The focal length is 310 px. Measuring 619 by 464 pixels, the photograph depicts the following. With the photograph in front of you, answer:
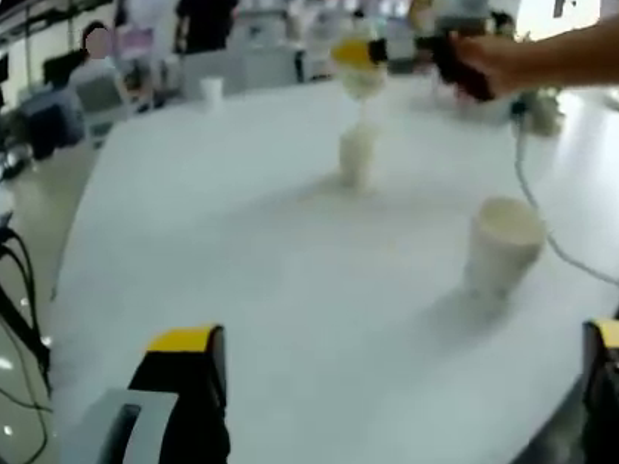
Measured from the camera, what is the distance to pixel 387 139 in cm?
69.4

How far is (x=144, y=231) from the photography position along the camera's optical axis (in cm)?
45.0

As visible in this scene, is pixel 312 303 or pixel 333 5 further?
pixel 333 5

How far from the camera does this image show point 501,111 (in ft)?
2.698

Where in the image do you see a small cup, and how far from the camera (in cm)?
(213, 92), 95.4 cm

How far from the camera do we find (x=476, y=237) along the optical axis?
24.8 centimetres

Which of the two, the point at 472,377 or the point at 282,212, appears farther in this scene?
the point at 282,212

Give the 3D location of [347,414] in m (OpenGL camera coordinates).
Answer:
(0.022, -0.151, -0.229)

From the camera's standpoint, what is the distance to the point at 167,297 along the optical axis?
344mm

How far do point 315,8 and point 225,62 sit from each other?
467.4 centimetres

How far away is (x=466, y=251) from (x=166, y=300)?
0.376 m

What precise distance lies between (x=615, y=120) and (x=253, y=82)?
186.3cm

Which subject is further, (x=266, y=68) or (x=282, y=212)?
(x=266, y=68)

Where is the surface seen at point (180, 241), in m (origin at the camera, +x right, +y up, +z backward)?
(-0.186, -0.018, -0.426)

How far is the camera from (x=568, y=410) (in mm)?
177

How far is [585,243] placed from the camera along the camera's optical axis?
34.4cm

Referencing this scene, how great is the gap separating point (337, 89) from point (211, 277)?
1022 mm

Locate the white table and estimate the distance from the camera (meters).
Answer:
[275, 259], 0.390 meters

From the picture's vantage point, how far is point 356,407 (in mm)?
233
